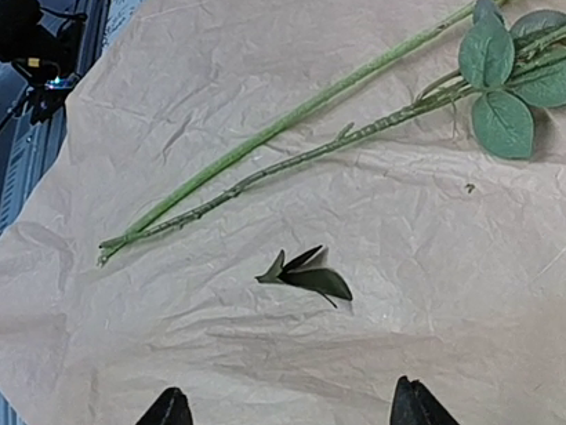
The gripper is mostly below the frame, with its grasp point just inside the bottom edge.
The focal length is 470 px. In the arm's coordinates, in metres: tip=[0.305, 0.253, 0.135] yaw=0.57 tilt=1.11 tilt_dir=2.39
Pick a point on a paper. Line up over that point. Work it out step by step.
Paper: at (547, 290)
Where the gripper would land: (419, 423)
Error right in the picture ~ 0.067 m
Error up in the picture ~ 0.047 m
Picture right, in the arm's axes = (cos(yaw), sin(yaw)) = (cos(0.57), sin(0.57)) = (0.842, 0.540)
Picture up, in the arm's axes = (-sin(yaw), cos(yaw)) = (-0.540, 0.842)
Move = error right * picture right + error up * picture up = 0.067 * (0.842, 0.540) + 0.047 * (-0.540, 0.842) = (0.031, 0.076) m
New position = tip + move = (0.305, 0.253) + (0.031, 0.076) = (0.336, 0.329) m
Distance to move = sqrt(0.031**2 + 0.076**2) = 0.082 m
Already lined up (within 0.02 m)? 0.082 >= 0.02, so no
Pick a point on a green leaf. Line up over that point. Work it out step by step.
Green leaf: at (500, 115)
Where the gripper would land: (419, 423)
Error right in the picture ~ 0.070 m
Error up in the picture ~ 0.141 m
Picture right, in the arm's axes = (cos(yaw), sin(yaw)) = (cos(0.57), sin(0.57)) = (0.842, 0.540)
Picture up, in the arm's axes = (-sin(yaw), cos(yaw)) = (-0.540, 0.842)
Move = error right * picture right + error up * picture up = 0.070 * (0.842, 0.540) + 0.141 * (-0.540, 0.842) = (-0.017, 0.157) m
New position = tip + move = (0.305, 0.253) + (-0.017, 0.157) = (0.288, 0.410) m
Distance to move = sqrt((-0.017)**2 + 0.157**2) = 0.158 m
Already lined up (within 0.02 m)? 0.158 >= 0.02, so no
